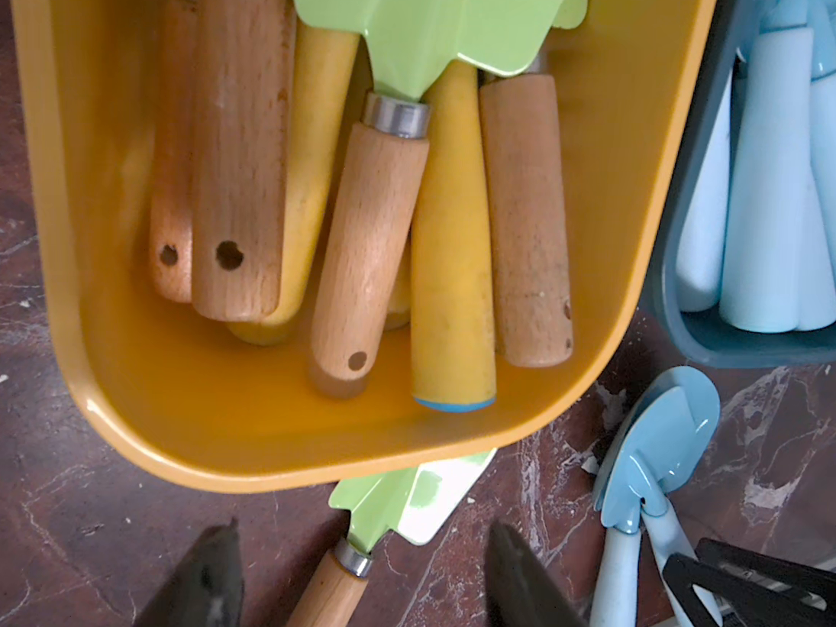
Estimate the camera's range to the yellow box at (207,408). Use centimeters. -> 14.6 cm.
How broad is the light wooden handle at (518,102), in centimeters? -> My estimate is 2.2 cm.
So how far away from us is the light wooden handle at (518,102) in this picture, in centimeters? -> The depth is 14.7 cm.
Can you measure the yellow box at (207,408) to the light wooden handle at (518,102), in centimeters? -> approx 12.0 cm
